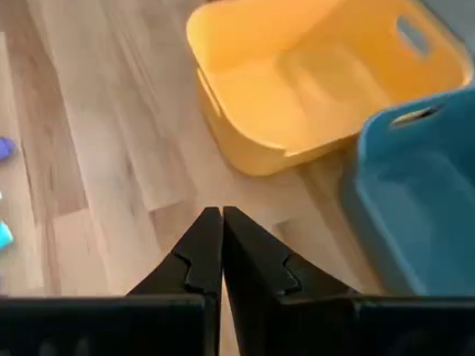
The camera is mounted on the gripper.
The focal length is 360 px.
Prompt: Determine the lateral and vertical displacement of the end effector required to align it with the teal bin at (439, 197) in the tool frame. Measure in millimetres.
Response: right: 202mm, then down: 80mm

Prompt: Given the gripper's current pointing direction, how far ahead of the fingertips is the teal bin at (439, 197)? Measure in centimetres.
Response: approximately 17.7cm

